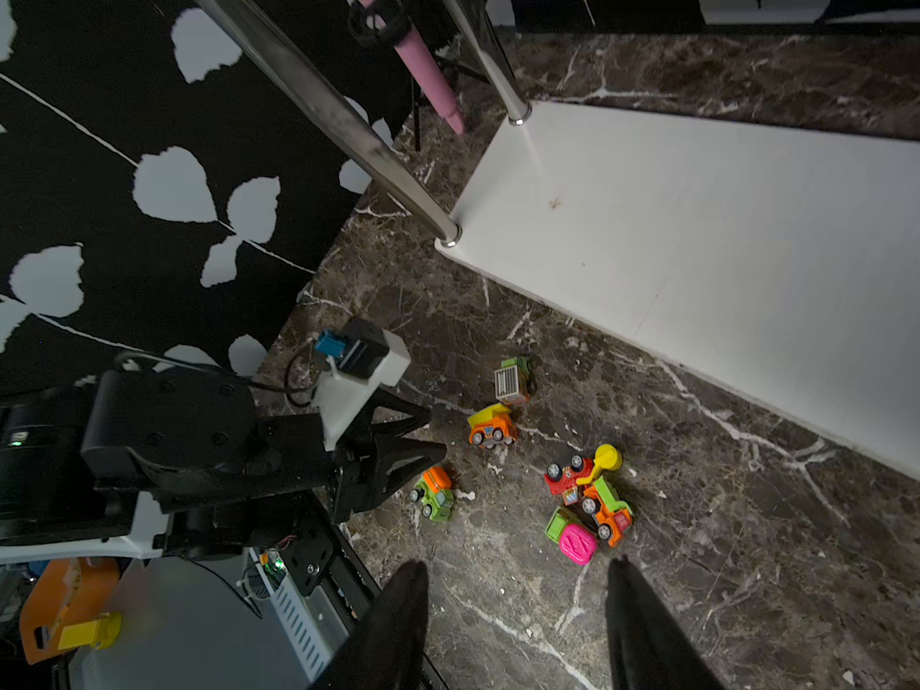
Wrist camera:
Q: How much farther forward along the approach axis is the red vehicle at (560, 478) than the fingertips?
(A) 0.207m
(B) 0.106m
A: (A)
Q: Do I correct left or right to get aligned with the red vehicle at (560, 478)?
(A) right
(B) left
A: (A)
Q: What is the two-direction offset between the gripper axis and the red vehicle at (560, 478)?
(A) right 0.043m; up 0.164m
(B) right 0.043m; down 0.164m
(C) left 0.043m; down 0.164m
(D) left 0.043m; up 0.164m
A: (B)
